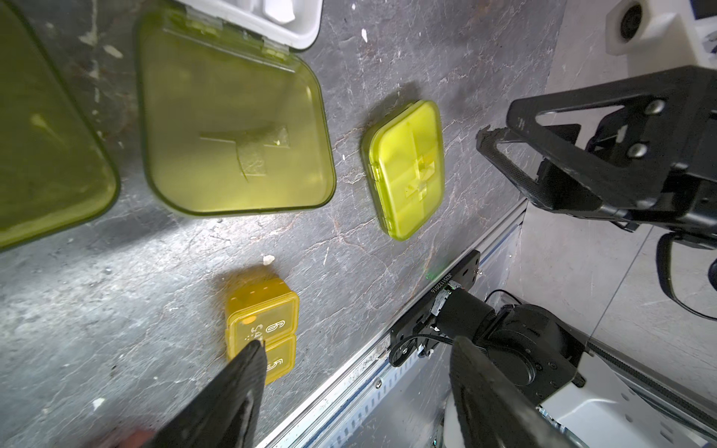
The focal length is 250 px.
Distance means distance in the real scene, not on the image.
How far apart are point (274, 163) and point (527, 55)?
35.8cm

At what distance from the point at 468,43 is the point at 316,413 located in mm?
355

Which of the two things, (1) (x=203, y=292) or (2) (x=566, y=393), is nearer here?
(1) (x=203, y=292)

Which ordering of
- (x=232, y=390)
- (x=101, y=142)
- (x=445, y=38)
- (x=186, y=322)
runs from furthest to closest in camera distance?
(x=445, y=38) > (x=186, y=322) > (x=101, y=142) > (x=232, y=390)

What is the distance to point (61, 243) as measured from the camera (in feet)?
0.314

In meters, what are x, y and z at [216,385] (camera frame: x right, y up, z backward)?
(-0.039, -0.044, -0.069)

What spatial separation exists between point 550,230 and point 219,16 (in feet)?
2.024

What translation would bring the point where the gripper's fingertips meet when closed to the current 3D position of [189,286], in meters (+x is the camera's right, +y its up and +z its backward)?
(-0.088, 0.015, -0.036)

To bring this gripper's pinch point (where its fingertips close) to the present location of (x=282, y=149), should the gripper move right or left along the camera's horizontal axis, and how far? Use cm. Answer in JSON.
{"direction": "left", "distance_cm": 3.2}

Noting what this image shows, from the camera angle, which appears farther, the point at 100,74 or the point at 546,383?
the point at 546,383

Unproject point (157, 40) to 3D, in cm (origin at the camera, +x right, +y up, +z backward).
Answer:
(-7.1, 5.8, -8.9)

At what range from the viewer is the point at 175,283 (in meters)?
0.126

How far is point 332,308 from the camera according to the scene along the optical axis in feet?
0.702

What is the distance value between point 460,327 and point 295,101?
1.013ft

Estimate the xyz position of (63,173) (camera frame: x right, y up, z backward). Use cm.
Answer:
(-10.2, 1.3, -8.7)

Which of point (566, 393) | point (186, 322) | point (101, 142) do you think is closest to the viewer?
point (101, 142)

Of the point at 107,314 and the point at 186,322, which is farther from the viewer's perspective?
the point at 186,322

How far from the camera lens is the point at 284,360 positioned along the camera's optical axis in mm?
160

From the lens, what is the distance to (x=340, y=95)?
15.3 cm

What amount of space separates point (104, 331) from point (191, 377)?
0.186 feet

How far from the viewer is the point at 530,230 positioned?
0.540 meters

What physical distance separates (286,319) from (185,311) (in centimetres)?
5.3

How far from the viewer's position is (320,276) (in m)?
0.192

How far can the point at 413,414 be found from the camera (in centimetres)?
46.3

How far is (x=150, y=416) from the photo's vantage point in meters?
0.140

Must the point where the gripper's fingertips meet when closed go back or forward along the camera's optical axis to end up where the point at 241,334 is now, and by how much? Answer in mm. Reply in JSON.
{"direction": "forward", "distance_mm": 37}

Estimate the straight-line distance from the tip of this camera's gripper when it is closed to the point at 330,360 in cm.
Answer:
16.4
